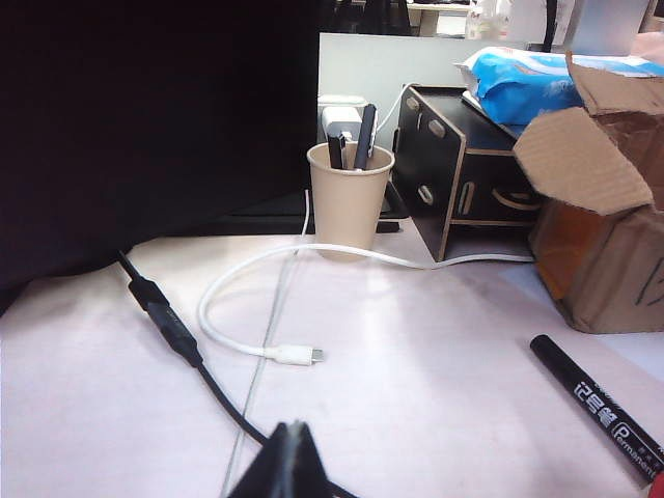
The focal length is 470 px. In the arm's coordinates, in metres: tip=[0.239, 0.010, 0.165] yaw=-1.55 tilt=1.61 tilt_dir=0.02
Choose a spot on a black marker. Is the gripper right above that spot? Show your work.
Black marker: at (628, 436)
Going straight down, the gripper lands: below the image
Offset right in the image ≈ 0.179 m
Offset up in the image ≈ 0.123 m
Image right, in the arm's axes = (cos(yaw), sin(yaw)) = (cos(-1.55), sin(-1.55)) = (0.021, -1.000)
Image up, in the arm's axes = (-sin(yaw), cos(yaw)) = (1.000, 0.021)
Move = offset right * image right + offset up * image up = 0.179 * (0.021, -1.000) + 0.123 * (1.000, 0.021) = (0.127, -0.176) m
Goal = tip + move = (0.239, 0.010) + (0.127, -0.176) = (0.366, -0.166) m
Length of the move = sqrt(0.127^2 + (-0.176)^2) = 0.217 m
Lined up (within 0.02 m)? 0.217 >= 0.02, so no
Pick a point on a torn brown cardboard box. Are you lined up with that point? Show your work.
Torn brown cardboard box: at (593, 158)
Going straight down, the gripper lands: below the image
Offset right in the image ≈ 0.168 m
Offset up in the image ≈ 0.227 m
Image right, in the arm's axes = (cos(yaw), sin(yaw)) = (cos(-1.55), sin(-1.55)) = (0.021, -1.000)
Image up, in the arm's axes = (-sin(yaw), cos(yaw)) = (1.000, 0.021)
Move = offset right * image right + offset up * image up = 0.168 * (0.021, -1.000) + 0.227 * (1.000, 0.021) = (0.231, -0.163) m
Goal = tip + move = (0.239, 0.010) + (0.231, -0.163) = (0.470, -0.153) m
Length of the move = sqrt(0.231^2 + (-0.163)^2) = 0.283 m
Lined up (within 0.02 m)? 0.283 >= 0.02, so no
